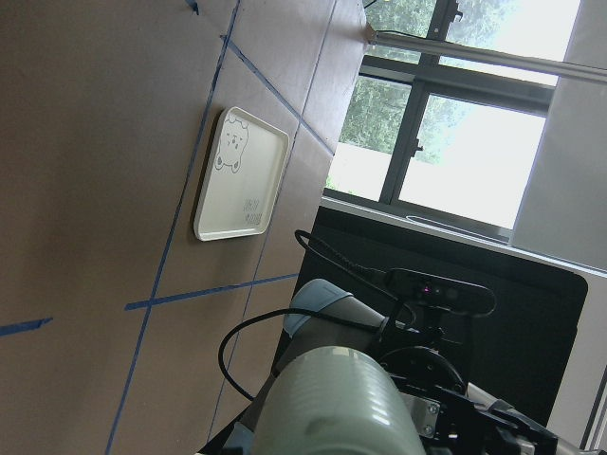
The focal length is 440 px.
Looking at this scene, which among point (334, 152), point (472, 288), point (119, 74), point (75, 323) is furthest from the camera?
point (334, 152)

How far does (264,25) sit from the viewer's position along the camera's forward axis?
723 mm

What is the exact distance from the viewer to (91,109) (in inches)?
17.20

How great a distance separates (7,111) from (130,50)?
153 millimetres

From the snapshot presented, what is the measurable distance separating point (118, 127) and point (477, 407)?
1.420ft

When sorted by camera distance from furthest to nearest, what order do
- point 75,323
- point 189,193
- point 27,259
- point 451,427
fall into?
point 189,193 → point 75,323 → point 27,259 → point 451,427

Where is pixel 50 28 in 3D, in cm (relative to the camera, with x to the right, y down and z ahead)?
(-21.4, -17.1, 37.2)

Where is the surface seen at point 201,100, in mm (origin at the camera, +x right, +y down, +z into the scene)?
(-142, -180, 614)

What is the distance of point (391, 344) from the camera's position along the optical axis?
15.22 inches

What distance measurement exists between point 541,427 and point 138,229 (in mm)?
478

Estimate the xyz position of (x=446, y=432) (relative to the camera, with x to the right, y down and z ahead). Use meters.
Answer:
(0.091, 0.129, 0.281)

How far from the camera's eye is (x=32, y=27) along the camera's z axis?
356mm

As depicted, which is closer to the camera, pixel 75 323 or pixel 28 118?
pixel 28 118

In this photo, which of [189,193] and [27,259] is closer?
[27,259]

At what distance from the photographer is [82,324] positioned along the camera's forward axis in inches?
20.21

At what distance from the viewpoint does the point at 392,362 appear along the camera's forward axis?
34.8 centimetres

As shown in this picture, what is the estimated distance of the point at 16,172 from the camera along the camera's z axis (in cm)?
38.0

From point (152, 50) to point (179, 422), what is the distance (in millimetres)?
686

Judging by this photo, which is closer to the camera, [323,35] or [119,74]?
[119,74]

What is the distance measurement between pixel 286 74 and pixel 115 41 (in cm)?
47.0

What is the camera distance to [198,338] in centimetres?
83.4

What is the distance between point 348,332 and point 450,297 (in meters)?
0.128

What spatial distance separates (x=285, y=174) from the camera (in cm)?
103.1
